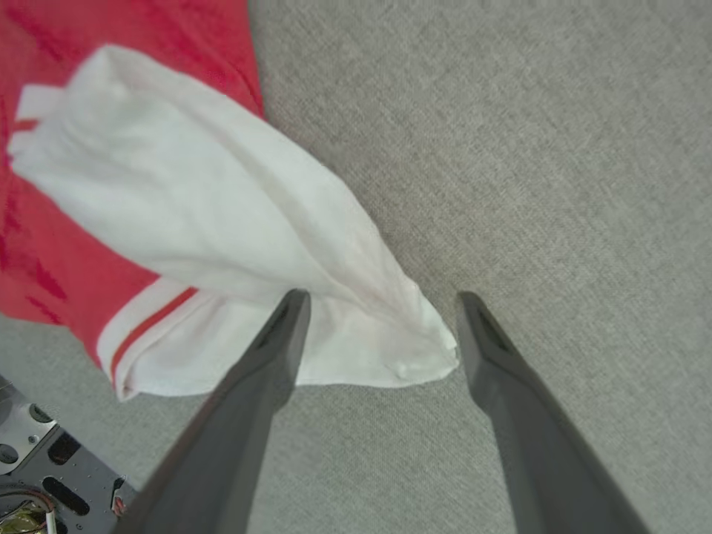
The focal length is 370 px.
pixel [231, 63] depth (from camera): 11.5 centimeters
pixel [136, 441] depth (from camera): 16.5 centimeters
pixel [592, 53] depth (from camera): 11.8 centimeters
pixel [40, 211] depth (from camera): 12.3 centimeters
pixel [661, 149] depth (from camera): 12.5 centimeters
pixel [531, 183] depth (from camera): 12.6 centimeters
